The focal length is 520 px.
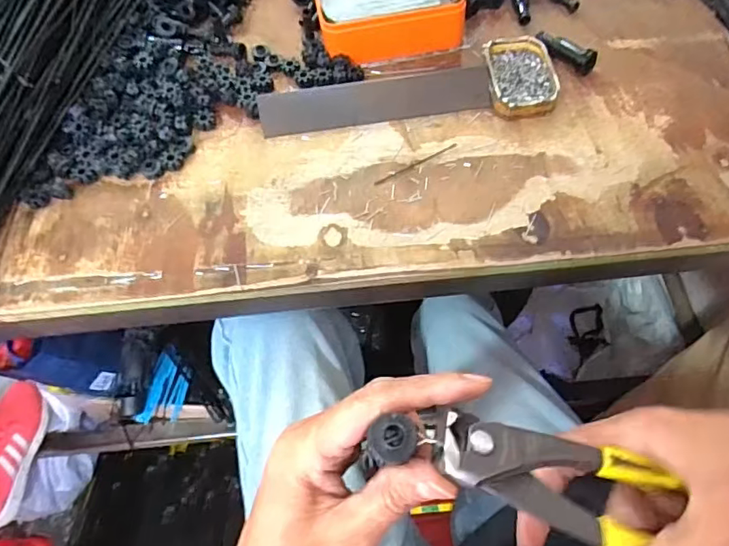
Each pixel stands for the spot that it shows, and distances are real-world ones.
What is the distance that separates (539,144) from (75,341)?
0.77 meters

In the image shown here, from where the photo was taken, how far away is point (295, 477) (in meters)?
0.21

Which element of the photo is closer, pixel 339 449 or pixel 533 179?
pixel 339 449

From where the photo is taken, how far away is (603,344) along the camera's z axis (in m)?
1.17

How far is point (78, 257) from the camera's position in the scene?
18.15 inches

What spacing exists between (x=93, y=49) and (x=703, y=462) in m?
0.60

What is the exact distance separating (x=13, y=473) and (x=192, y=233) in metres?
0.78

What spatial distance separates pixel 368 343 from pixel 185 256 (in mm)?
905

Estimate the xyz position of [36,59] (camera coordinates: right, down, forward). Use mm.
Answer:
(-297, -194, 497)

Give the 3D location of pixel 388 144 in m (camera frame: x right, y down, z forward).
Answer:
(0.023, -0.121, 0.487)

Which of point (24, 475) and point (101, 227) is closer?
point (101, 227)

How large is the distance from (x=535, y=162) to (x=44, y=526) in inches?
47.35

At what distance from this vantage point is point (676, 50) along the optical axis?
0.51 metres

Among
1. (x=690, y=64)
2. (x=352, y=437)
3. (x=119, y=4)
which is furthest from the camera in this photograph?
(x=119, y=4)

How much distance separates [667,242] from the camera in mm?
414

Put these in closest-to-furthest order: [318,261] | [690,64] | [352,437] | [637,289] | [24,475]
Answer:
[352,437]
[318,261]
[690,64]
[24,475]
[637,289]

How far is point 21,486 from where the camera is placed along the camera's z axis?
0.98 meters

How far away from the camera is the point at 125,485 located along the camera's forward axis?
3.328 feet

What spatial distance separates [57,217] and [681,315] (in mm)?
1093

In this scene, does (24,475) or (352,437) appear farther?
(24,475)

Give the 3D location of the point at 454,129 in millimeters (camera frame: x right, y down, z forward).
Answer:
(85, -136, 488)

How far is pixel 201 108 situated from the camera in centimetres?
51.3

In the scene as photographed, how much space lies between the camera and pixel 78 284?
1.494ft
